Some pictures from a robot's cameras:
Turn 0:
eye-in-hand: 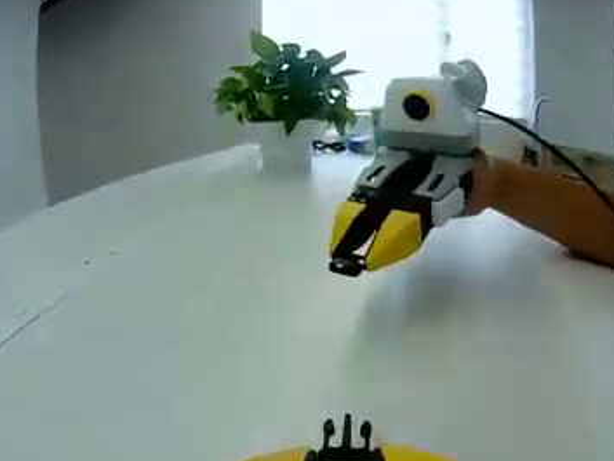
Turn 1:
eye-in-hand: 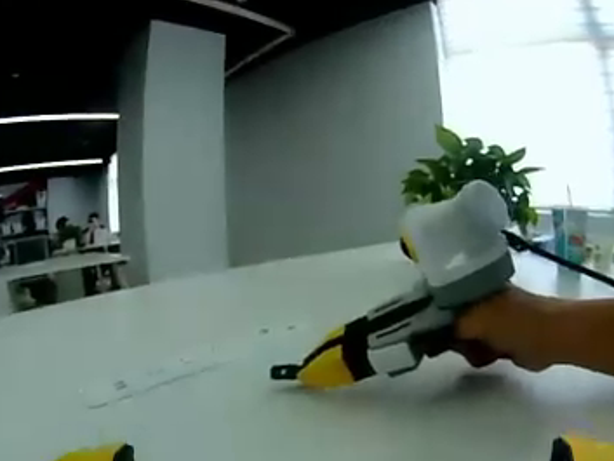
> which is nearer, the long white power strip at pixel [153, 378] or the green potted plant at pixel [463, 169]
the long white power strip
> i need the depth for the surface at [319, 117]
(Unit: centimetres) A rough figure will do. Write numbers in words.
two hundred ninety-one centimetres
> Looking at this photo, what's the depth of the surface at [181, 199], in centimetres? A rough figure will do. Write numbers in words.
two hundred fifty-two centimetres
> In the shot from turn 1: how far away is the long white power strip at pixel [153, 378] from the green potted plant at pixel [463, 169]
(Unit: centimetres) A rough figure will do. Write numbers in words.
eighty-two centimetres
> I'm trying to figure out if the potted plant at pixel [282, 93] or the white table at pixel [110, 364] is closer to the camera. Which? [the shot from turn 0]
the white table
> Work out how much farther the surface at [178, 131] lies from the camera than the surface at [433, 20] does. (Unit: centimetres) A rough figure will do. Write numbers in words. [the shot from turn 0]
fifty-two centimetres
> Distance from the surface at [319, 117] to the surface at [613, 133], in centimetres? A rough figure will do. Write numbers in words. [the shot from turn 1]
two hundred seventeen centimetres
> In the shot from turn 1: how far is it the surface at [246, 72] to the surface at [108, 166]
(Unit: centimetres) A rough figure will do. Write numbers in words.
two hundred seventy-three centimetres
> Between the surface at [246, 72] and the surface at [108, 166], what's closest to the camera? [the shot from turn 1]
the surface at [246, 72]
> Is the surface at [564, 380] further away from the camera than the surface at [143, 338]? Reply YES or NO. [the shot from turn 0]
NO
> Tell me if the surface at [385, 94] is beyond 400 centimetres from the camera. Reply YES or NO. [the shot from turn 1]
NO
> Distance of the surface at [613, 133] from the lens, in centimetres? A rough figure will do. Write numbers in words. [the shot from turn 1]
one hundred fifty-six centimetres
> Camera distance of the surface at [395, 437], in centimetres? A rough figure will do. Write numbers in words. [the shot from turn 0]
fifteen centimetres
